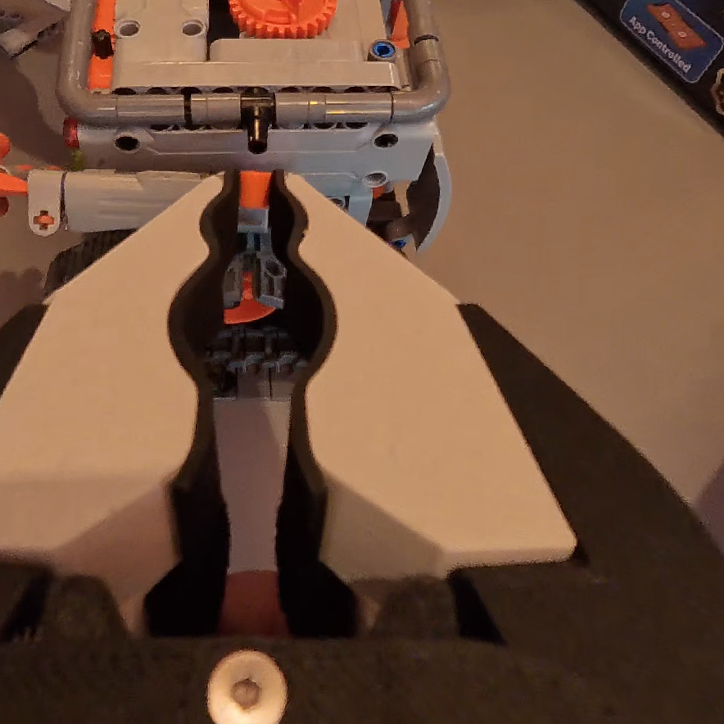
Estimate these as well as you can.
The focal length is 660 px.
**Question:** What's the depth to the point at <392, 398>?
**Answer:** 0.083 m.

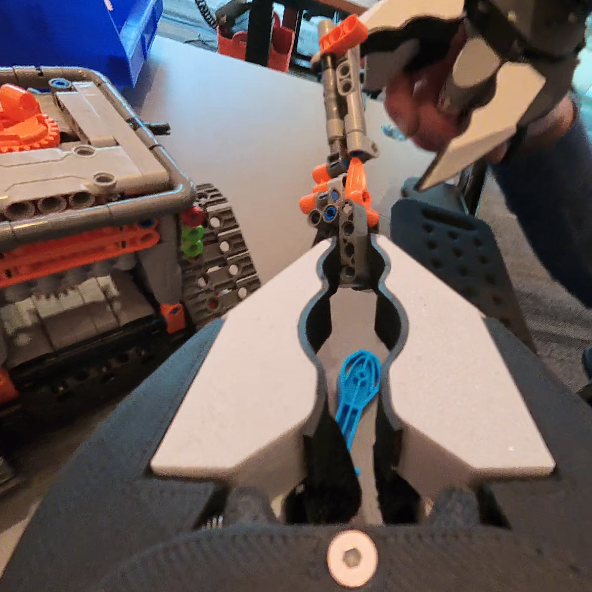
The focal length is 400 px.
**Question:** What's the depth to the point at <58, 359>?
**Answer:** 0.183 m.

